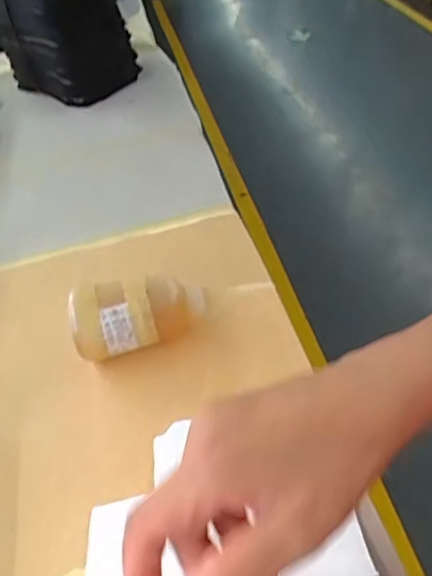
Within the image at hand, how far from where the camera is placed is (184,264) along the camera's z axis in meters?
0.578

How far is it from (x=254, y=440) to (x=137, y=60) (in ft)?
2.907

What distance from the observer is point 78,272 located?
600 mm

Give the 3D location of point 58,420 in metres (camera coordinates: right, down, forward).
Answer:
(-0.127, 0.108, 0.482)

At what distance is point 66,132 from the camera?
855 millimetres

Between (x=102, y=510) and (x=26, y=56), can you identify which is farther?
(x=26, y=56)

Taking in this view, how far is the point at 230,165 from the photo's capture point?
214.4 centimetres

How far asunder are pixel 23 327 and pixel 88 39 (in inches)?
19.47

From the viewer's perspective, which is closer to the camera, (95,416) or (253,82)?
(95,416)

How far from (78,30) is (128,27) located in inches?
5.41

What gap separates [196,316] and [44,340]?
0.151 metres

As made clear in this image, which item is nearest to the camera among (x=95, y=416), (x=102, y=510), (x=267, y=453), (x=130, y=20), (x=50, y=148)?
(x=267, y=453)

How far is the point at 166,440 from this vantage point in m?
0.441

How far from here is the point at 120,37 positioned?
914mm

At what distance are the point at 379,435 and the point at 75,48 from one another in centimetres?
78.1

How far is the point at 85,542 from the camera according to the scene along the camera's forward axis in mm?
404

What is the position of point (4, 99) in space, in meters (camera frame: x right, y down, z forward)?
(-0.339, -0.305, 0.960)

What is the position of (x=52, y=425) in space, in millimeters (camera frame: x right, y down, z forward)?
(-132, 112, 479)

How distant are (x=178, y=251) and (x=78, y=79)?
413 millimetres

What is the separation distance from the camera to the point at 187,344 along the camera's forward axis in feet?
1.654

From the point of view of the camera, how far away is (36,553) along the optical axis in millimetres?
404

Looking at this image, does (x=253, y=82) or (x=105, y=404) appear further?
(x=253, y=82)

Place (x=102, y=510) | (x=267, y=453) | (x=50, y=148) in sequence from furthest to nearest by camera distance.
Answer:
1. (x=50, y=148)
2. (x=102, y=510)
3. (x=267, y=453)
